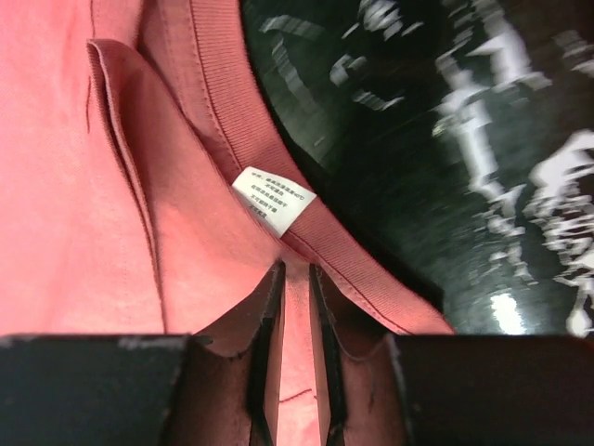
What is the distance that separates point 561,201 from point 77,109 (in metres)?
0.17

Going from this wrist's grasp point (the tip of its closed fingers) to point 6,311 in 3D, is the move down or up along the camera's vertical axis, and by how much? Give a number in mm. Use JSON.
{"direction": "down", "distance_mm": 30}

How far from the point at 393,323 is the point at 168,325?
10.9 centimetres

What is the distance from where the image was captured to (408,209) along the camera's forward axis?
0.13m

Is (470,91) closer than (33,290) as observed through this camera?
Yes

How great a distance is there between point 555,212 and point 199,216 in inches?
5.06

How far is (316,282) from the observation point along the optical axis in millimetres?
125

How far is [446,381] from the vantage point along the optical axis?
0.03 meters

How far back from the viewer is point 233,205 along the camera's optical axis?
0.14 m

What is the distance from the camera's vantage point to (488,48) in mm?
103

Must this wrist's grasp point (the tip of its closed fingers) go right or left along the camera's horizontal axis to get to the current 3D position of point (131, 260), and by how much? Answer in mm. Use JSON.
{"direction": "left", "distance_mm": 74}

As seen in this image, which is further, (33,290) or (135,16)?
(33,290)

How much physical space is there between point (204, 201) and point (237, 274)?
3.5 centimetres

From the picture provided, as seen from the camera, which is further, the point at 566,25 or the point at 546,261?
the point at 546,261

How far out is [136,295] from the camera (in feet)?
0.56

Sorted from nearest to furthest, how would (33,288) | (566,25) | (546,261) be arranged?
(566,25)
(546,261)
(33,288)

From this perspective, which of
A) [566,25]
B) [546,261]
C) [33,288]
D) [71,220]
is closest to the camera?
[566,25]

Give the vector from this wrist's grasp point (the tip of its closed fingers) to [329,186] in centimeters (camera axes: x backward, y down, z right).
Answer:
(1.6, -3.4, 1.2)

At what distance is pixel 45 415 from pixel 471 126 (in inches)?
4.81

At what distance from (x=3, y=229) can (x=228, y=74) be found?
14.6 centimetres

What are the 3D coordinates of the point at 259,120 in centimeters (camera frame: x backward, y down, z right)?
(-12.5, -3.7, -1.4)

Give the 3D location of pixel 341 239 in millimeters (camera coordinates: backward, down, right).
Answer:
(-140, 5, 15)

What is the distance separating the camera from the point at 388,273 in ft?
0.47

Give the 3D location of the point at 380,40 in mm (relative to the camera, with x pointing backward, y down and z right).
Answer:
(-108, -56, 24)

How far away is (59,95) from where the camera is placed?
13.7 cm

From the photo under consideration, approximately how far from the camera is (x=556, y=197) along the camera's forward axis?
0.389 feet

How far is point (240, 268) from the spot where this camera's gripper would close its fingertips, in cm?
2.4
